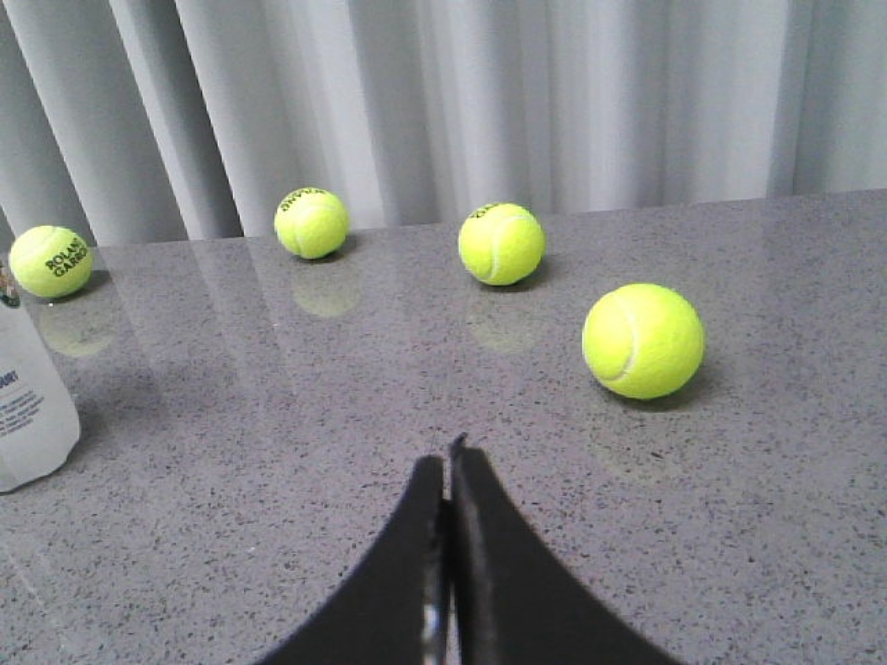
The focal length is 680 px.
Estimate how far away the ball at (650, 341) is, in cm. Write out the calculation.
Physical size ≈ 6.5 cm
Opposite edges: (582, 341), (704, 341)
Size in the image = 704 − 582 = 122 px
Depth = focal length × physical size / size in the image = 680 × 6.5 / 122 = 36.2 cm
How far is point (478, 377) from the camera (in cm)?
44.2
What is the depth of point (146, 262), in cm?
70.1
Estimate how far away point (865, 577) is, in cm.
28.1
